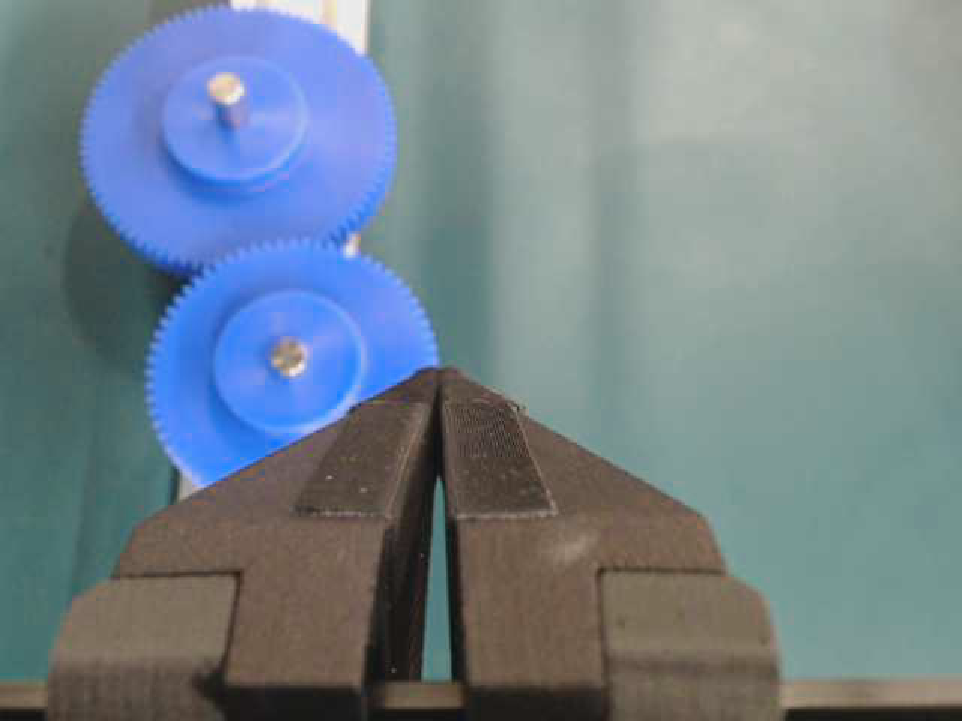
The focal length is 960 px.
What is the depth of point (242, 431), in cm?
31.7
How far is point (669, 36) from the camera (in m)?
0.488
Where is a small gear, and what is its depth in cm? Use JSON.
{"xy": [238, 128], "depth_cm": 37.1}
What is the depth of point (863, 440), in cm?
39.9
